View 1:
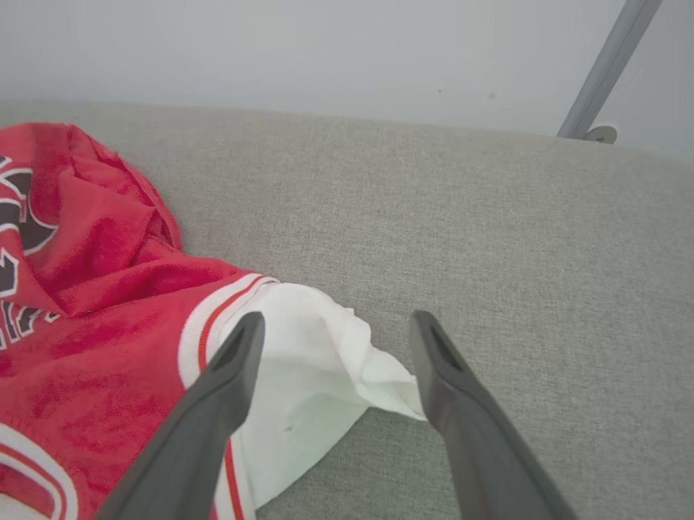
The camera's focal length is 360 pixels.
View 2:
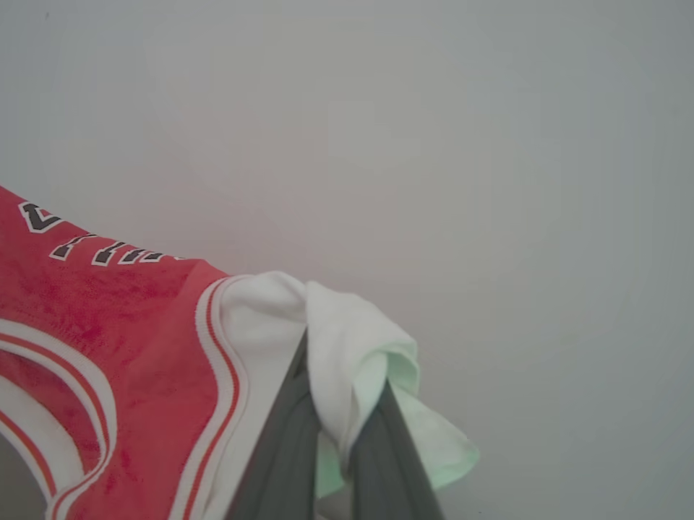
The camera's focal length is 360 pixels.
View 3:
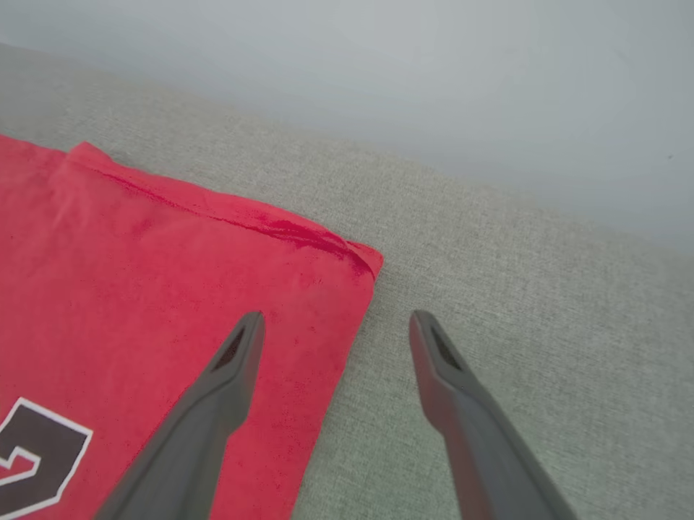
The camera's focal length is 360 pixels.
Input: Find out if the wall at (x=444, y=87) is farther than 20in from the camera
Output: No
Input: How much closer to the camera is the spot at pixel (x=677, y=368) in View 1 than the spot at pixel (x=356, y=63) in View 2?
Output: 2.6in
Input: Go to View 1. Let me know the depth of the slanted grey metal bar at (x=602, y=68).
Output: 17.5in
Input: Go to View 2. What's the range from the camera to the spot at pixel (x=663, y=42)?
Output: 9.9in
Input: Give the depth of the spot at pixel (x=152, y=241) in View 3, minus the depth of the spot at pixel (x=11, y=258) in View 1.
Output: 2.5in
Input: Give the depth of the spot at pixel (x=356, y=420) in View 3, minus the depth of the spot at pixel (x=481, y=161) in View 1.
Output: -5.2in
